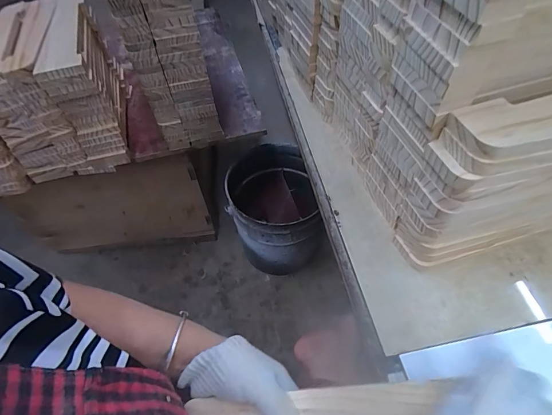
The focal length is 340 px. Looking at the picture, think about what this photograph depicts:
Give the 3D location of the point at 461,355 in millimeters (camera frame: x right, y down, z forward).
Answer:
(186, 148, 347)

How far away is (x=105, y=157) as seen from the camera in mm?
755

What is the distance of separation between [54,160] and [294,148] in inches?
24.76

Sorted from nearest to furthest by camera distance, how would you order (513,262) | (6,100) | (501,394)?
1. (501,394)
2. (513,262)
3. (6,100)

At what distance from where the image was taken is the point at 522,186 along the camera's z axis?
1.032ft

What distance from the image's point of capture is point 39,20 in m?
0.739

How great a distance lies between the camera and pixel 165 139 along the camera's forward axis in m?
0.791

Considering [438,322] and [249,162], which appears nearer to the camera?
[438,322]

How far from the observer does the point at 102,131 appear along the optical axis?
0.714 m

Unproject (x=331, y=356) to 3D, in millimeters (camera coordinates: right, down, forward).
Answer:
(89, 238, 553)

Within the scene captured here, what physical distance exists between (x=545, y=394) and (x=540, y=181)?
0.183 meters

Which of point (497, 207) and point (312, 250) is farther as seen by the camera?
point (312, 250)

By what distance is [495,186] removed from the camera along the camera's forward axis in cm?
30.4

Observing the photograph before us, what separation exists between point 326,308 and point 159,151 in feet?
2.169

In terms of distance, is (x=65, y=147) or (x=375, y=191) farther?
(x=65, y=147)

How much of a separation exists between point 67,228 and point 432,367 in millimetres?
1093

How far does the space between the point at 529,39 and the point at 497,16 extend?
0.190 feet

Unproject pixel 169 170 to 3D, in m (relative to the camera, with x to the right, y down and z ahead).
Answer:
(-0.298, -0.104, 0.969)

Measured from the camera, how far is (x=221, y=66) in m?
1.083

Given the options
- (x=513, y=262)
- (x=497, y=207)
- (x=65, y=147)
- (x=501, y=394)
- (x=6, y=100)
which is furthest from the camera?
(x=65, y=147)

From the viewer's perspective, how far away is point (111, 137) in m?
0.726

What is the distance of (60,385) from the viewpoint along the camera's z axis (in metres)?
0.205

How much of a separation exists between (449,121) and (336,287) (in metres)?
0.836
